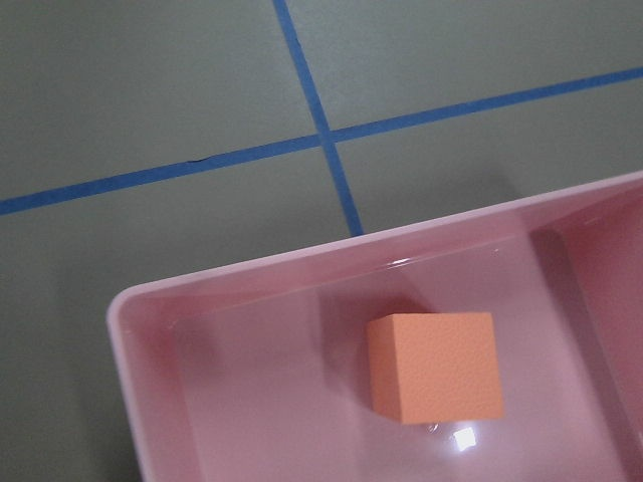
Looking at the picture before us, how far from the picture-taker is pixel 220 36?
0.360 m

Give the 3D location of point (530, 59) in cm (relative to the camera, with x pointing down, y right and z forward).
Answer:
(-15.7, 18.0, 40.0)

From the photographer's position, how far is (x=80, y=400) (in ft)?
0.966

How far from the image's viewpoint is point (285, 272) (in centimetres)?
25.8

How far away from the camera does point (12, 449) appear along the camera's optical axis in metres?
0.284

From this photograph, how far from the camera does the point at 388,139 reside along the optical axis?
364mm

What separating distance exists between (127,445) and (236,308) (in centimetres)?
10.8

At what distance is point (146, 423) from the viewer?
21.8 centimetres

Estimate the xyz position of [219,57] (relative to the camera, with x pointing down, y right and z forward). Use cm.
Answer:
(-14.2, -7.8, 35.6)

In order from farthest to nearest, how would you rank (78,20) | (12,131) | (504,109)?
(504,109) > (78,20) > (12,131)

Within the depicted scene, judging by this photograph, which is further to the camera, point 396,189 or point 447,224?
point 396,189

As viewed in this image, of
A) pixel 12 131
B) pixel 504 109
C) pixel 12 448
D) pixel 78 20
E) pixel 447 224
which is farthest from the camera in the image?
pixel 504 109

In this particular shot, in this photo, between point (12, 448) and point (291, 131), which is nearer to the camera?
point (12, 448)

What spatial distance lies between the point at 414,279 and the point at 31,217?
26.7 cm

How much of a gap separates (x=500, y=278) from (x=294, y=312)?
0.513 ft

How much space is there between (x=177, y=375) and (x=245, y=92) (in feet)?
0.685

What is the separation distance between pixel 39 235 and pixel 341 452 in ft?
0.808

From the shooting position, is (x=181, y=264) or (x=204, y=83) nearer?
(x=181, y=264)

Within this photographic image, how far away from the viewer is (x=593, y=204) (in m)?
0.308

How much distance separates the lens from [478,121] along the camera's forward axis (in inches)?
14.95

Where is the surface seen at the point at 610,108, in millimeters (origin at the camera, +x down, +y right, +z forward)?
(-116, 250, 402)

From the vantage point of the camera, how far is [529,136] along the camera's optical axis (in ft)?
1.261

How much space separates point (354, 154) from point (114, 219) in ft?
0.588
